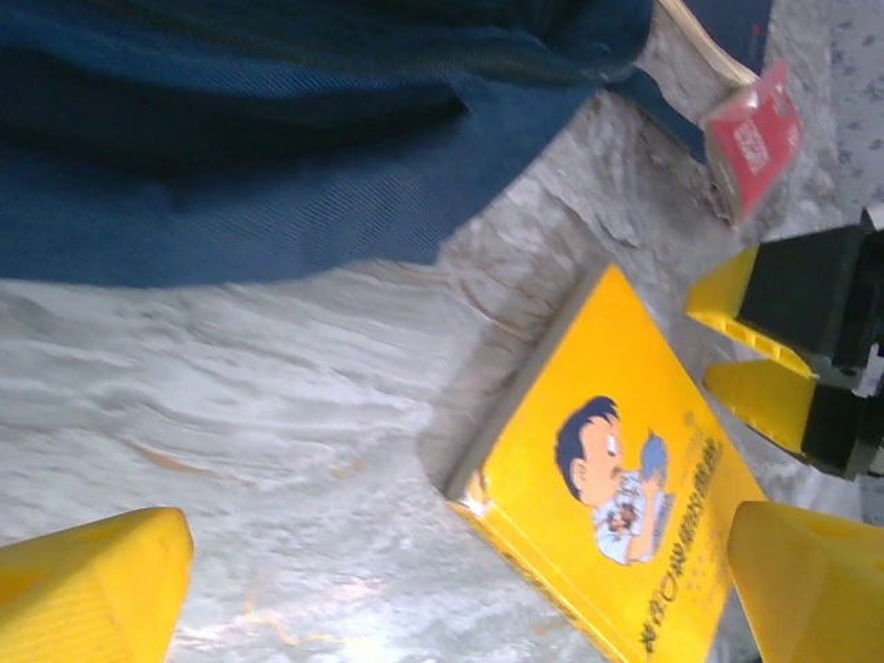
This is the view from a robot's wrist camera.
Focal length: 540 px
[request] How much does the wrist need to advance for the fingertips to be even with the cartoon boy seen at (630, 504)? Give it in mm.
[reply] For the fingertips to be even with the cartoon boy seen at (630, 504), the arm must advance 139 millimetres.
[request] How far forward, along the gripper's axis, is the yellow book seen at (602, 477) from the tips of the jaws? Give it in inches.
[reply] In the pointing direction, the distance still to close between the jaws and the yellow book seen at (602, 477) is 5.3 inches.
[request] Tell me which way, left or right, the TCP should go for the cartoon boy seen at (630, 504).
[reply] With respect to the fingers, the cartoon boy seen at (630, 504) is located on the right.
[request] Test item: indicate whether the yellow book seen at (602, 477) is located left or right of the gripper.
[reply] The side of the gripper that the yellow book seen at (602, 477) is on is the right.
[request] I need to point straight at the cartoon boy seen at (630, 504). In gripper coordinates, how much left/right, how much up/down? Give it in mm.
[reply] To center the cartoon boy seen at (630, 504) on the tool axis, the gripper moves 88 millimetres to the right and 123 millimetres down.
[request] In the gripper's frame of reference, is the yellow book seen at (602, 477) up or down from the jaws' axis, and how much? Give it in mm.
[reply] In the end effector's frame, the vertical correction needed to align with the yellow book seen at (602, 477) is 102 millimetres down.
